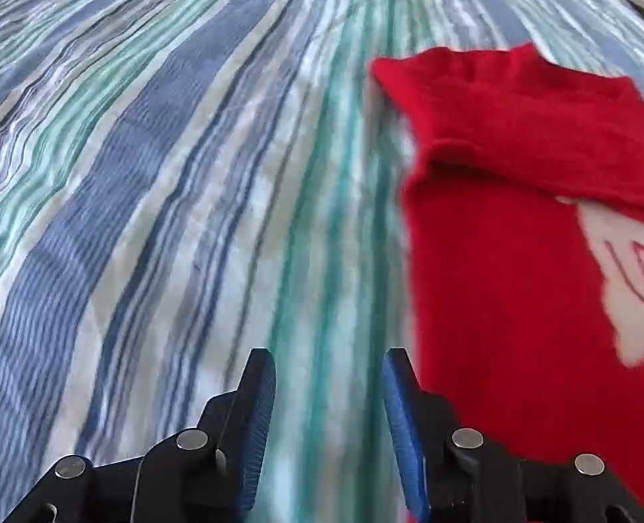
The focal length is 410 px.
How much depth separates the red sweater at (563,246) from the surface at (489,24) in cm? 20.2 cm
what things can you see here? a striped cloth, a red garment, and gripper fingers
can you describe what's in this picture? a red garment with a pale patch on it is lying on a blue, green and white striped cloth, with two black and blue gripper fingers in front.
So which is further, the surface at (581,77) or the striped bedspread at (129,145)? The surface at (581,77)
How far do you reckon the surface at (581,77) is from the striped bedspread at (129,145) in cm? 42.6 cm
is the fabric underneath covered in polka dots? no, it has stripes
